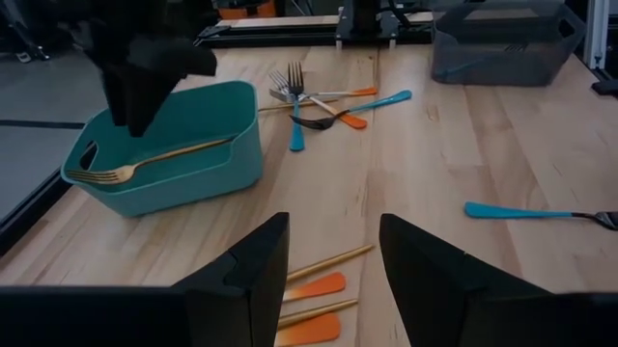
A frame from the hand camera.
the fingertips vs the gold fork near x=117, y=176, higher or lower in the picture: lower
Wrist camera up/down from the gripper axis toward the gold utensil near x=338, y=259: down
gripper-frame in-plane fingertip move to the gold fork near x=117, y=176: left: 22.2 centimetres, down: 6.1 centimetres
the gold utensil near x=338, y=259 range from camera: 29.5 centimetres
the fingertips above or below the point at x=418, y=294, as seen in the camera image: above
